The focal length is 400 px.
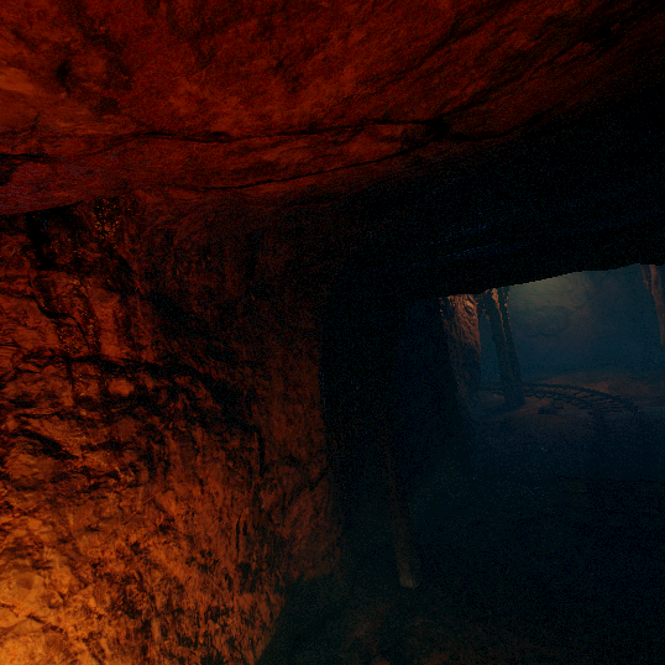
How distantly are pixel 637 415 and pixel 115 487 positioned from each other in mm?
10422

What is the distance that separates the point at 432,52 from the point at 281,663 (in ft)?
17.5

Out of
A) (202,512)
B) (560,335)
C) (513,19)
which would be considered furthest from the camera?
(560,335)

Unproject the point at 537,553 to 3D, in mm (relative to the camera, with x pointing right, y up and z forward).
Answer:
(2744, -2938, 5473)

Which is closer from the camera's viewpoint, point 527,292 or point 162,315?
point 162,315

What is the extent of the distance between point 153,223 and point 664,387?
1361 cm

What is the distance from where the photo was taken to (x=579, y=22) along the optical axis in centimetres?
113

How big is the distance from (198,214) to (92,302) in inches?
35.1

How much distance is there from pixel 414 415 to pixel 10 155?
6584 millimetres

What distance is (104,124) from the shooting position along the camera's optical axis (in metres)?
1.38

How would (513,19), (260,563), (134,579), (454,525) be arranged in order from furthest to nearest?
(454,525)
(260,563)
(134,579)
(513,19)

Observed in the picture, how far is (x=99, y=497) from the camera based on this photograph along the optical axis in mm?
2686

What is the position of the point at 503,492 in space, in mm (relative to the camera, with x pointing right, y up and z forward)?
(3025, -2802, 7149)

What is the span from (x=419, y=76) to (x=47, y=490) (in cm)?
296

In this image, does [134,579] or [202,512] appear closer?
[134,579]

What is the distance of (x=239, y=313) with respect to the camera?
3832mm

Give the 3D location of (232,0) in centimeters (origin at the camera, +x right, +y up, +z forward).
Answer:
(-24, 81, 91)

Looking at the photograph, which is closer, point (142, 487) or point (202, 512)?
point (142, 487)

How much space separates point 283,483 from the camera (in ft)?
14.7

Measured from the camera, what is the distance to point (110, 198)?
88.5 inches

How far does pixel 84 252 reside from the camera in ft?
7.52

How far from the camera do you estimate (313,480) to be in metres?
4.75

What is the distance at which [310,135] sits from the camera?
160cm
